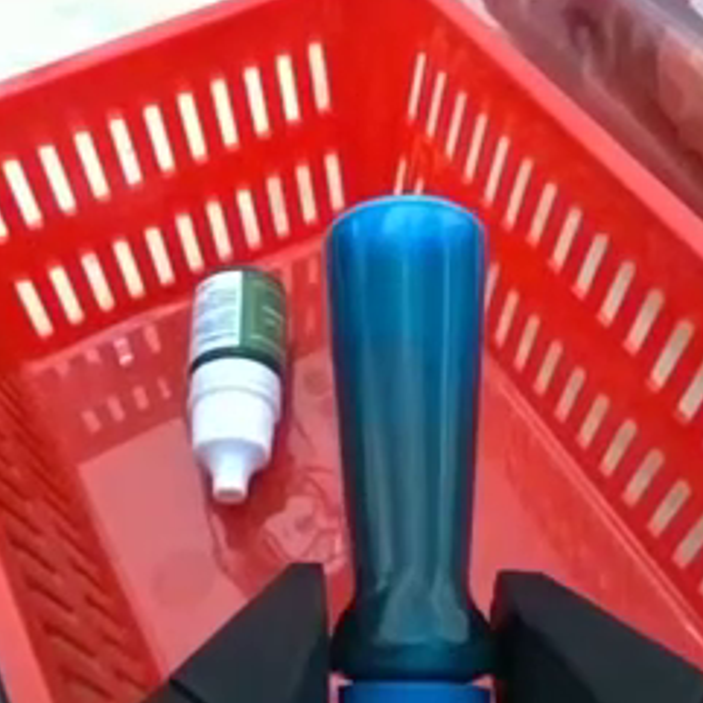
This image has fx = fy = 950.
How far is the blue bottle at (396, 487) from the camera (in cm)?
9.9
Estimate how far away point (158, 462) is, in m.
0.188
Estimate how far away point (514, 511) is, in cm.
17.8
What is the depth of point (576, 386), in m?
0.174
